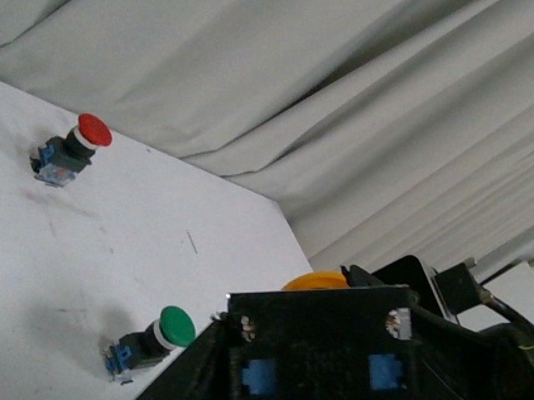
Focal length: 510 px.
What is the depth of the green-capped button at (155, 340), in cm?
42.2
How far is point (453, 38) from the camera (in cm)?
76.8
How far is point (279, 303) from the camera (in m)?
0.10
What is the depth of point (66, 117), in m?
0.59
